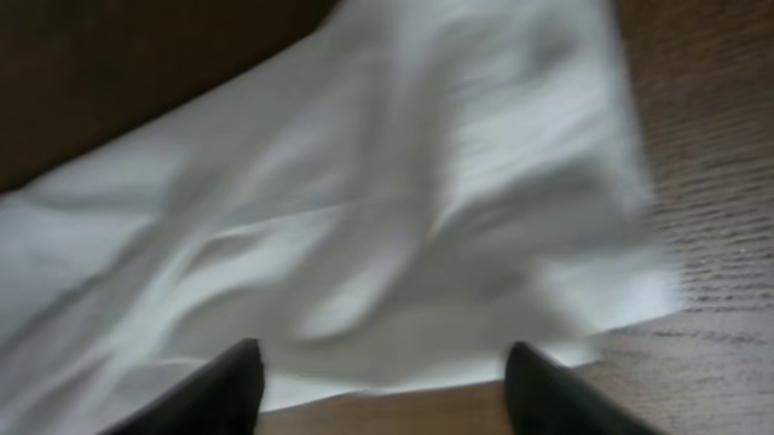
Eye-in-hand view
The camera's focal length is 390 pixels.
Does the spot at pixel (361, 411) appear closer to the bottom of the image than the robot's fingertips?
Yes.
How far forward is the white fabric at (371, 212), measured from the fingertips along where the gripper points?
6.4 centimetres.
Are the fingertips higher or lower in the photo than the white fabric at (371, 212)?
Lower.
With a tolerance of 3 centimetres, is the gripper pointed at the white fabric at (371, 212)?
Yes.
